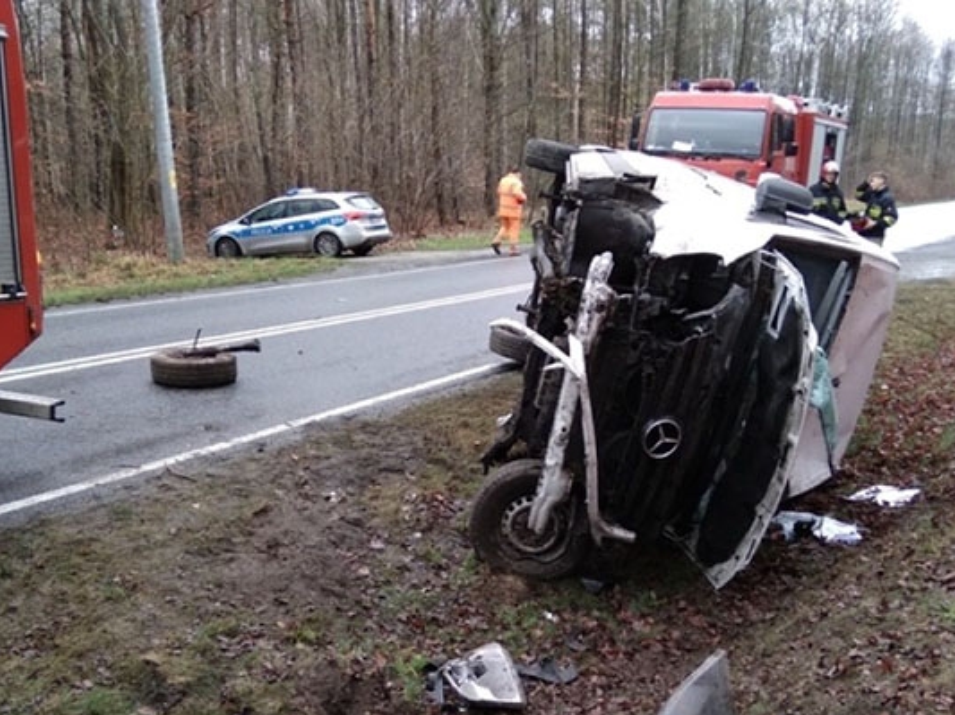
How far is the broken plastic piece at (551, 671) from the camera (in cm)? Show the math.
Edge pixels: (518, 664), (576, 678)
True size ≈ 25.4 cm
Size in the image = √((576 − 518)² + (678 − 664)²) = 60 px
Focal length ≈ 960 px
Distance from the camera = focal length × true size ÷ size in the image = 960 × 25.4 ÷ 60 = 406.4 cm
